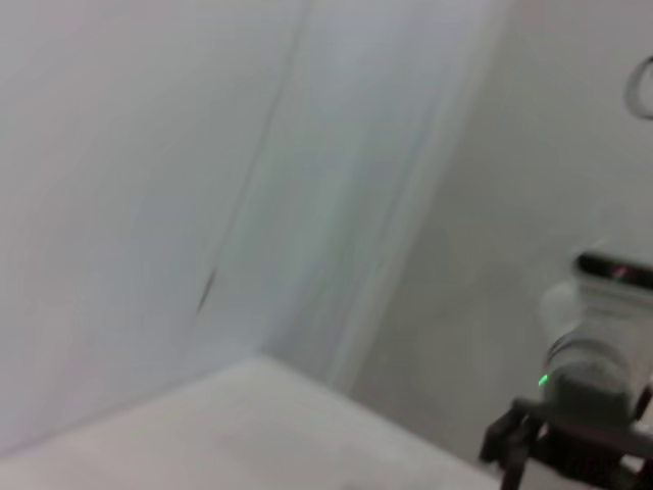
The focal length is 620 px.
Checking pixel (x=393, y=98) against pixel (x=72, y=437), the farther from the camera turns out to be pixel (x=393, y=98).
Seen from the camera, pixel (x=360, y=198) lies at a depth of 98.0 centimeters.
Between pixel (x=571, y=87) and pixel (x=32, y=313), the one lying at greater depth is pixel (x=571, y=87).
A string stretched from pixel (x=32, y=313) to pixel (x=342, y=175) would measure 51.1 centimeters.
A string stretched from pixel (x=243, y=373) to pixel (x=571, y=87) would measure 109.3 centimeters.
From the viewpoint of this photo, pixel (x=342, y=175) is 85.8 centimeters away.
